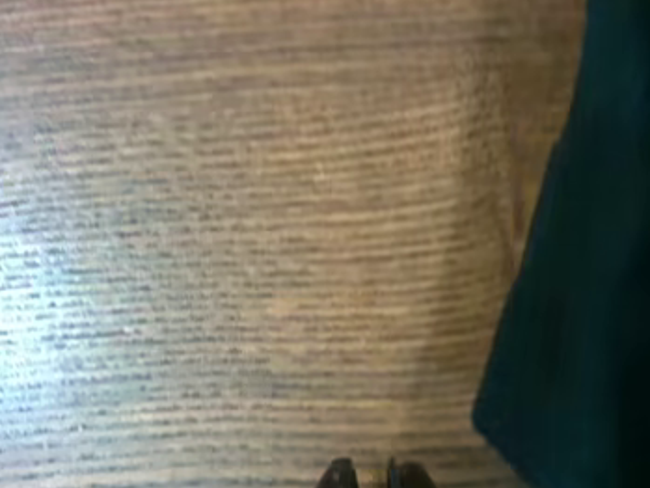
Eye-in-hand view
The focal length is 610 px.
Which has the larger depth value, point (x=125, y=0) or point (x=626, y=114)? Point (x=125, y=0).
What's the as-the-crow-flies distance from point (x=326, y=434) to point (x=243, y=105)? Approx. 6.1 centimeters.
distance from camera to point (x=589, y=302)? Approx. 9.5 centimeters.
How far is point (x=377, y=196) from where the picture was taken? Approx. 10.7 centimeters.
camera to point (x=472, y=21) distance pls Approx. 10.7 centimeters.
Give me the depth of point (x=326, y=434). Approx. 10.5 centimeters.
